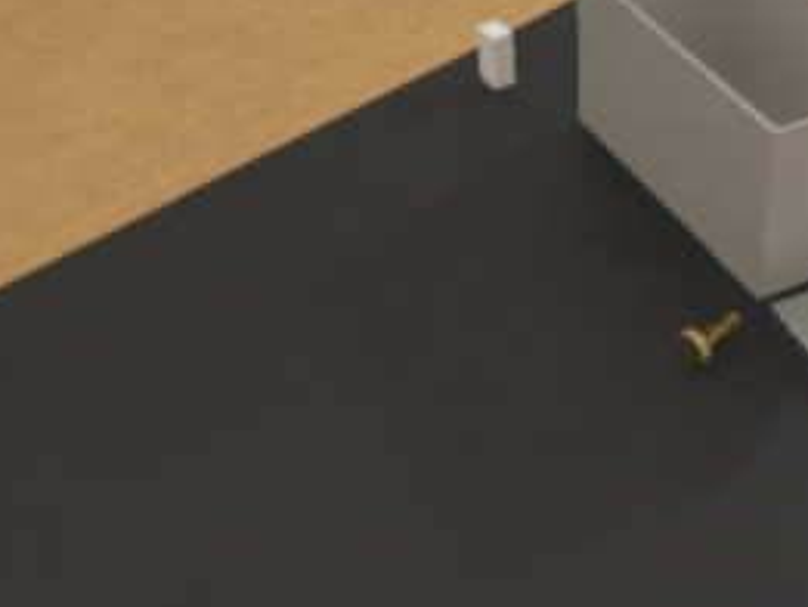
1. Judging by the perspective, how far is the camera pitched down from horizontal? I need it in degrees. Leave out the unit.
40
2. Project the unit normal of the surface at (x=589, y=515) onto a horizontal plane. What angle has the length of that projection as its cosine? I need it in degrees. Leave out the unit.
90
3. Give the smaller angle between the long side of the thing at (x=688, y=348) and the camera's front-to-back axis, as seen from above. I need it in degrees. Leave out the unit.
55
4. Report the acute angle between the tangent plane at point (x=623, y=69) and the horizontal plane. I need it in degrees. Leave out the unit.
90
